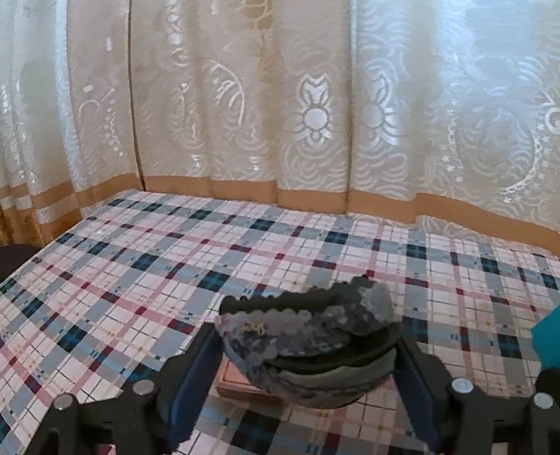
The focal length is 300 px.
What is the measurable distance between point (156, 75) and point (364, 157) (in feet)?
0.928

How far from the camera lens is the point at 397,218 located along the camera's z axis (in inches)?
12.77

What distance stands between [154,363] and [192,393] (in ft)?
0.392

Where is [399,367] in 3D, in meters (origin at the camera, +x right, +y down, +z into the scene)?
(0.041, 0.048, 0.089)

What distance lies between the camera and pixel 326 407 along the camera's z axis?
0.087 m

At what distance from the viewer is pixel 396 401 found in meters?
0.143

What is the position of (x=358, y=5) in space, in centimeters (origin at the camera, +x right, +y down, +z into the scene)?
(6.8, -21.2, 21.7)

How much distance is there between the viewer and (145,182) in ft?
1.445

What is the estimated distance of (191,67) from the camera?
31.6 cm

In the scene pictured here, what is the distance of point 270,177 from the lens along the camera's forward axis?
36.2cm

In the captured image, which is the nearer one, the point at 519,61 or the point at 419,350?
the point at 419,350

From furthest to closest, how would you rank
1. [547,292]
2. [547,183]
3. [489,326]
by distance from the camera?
[547,183]
[547,292]
[489,326]

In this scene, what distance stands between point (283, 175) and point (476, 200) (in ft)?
0.766

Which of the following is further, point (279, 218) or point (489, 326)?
point (279, 218)

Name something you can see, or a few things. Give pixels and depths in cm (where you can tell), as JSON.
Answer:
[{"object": "cream lace curtain", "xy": [311, 64]}, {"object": "grey rock", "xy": [306, 332], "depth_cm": 9.5}]

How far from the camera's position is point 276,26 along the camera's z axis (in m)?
0.259

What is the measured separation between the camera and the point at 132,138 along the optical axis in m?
0.398

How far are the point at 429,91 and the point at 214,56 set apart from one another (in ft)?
0.792
